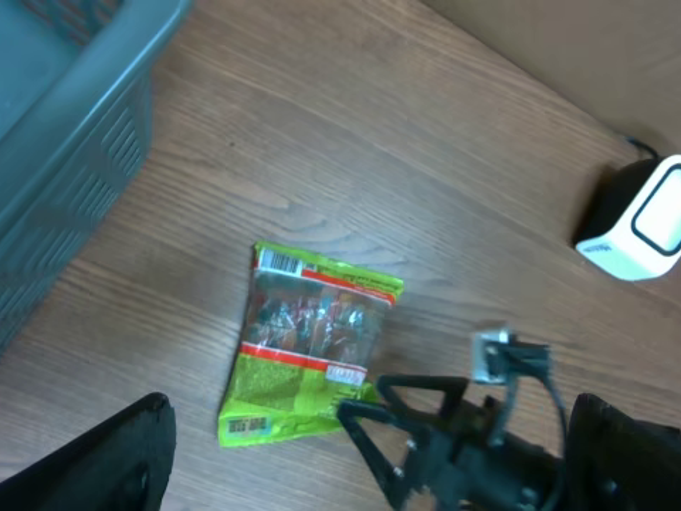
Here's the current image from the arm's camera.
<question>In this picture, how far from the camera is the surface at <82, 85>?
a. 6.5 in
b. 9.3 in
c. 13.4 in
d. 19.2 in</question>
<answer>a</answer>
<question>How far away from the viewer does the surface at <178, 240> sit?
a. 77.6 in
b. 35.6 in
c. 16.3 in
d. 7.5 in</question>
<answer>c</answer>
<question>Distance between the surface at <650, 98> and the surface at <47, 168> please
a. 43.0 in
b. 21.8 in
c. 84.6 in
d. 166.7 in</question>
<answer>b</answer>
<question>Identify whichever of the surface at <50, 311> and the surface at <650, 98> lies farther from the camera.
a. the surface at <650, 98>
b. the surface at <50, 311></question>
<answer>a</answer>
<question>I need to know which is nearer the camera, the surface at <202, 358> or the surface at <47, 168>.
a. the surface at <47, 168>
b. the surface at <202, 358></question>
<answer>a</answer>
